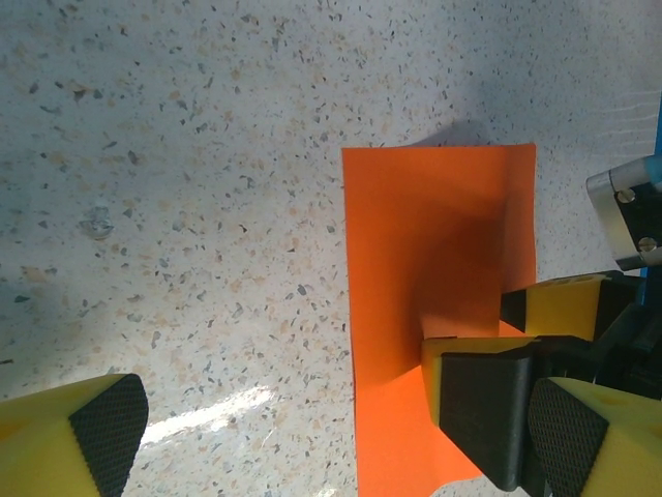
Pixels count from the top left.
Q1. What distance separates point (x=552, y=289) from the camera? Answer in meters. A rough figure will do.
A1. Approx. 0.23 m

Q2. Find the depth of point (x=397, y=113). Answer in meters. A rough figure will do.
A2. Approx. 0.18 m

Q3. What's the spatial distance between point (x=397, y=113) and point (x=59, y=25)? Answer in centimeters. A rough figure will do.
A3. Approx. 13 cm

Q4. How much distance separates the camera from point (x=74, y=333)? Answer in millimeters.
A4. Approx. 104 mm

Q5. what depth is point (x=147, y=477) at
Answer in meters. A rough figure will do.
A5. Approx. 0.12 m

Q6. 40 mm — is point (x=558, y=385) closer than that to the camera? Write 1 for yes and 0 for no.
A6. 0

